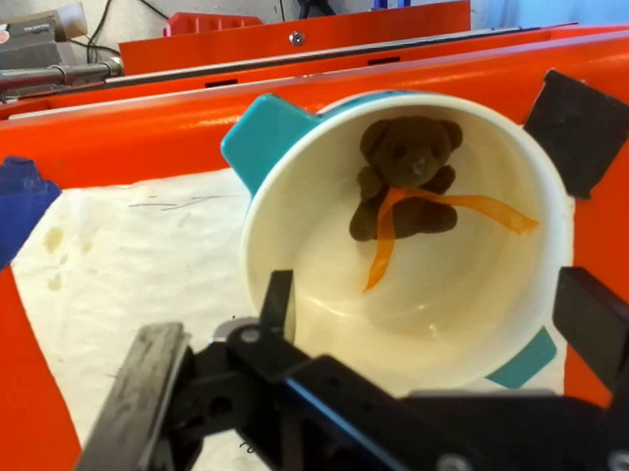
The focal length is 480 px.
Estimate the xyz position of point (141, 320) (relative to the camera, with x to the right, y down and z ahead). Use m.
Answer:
(-0.088, 0.043, 0.250)

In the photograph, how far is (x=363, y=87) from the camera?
0.211 meters

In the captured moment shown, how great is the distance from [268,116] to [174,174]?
0.079 meters

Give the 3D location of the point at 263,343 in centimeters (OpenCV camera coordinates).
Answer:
(-1.2, 2.5, 11.3)

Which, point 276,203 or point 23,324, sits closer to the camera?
point 276,203

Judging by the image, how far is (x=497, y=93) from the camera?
21.5cm

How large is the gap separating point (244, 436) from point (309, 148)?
0.325 ft

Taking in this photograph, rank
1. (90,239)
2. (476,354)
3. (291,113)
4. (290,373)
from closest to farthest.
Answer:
1. (290,373)
2. (291,113)
3. (476,354)
4. (90,239)

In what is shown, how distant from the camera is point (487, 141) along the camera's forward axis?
192 millimetres

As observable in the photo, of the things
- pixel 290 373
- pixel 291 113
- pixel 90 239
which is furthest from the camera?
pixel 90 239

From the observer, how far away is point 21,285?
9.57 inches

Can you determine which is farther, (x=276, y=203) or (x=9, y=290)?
(x=9, y=290)

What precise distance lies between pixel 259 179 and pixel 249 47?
0.616 metres

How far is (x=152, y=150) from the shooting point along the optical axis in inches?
8.76

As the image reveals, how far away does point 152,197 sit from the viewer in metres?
0.228

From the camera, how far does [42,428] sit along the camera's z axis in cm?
27.5

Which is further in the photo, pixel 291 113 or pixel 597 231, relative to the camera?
pixel 597 231

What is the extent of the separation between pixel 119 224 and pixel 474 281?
0.170 meters

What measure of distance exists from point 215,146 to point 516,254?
14.3 centimetres

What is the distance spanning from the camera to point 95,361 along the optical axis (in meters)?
0.259

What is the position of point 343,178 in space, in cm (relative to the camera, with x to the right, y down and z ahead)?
(1.2, -2.4, 20.6)

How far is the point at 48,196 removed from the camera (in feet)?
0.750

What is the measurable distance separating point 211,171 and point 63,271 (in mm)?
89
